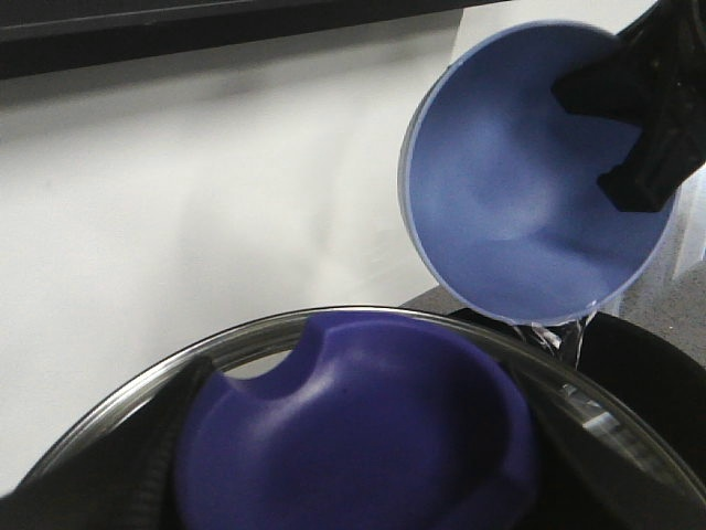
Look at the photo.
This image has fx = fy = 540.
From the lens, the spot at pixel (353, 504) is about nine centimetres away.
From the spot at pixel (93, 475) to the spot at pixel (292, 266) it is forty-two centimetres.
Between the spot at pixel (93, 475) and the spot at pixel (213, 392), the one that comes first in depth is the spot at pixel (93, 475).
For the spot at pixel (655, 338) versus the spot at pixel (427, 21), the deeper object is the spot at pixel (427, 21).
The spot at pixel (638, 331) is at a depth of thirty-three centimetres.
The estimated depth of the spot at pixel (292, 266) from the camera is forty-nine centimetres.
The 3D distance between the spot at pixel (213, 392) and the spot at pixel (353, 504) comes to three centimetres.
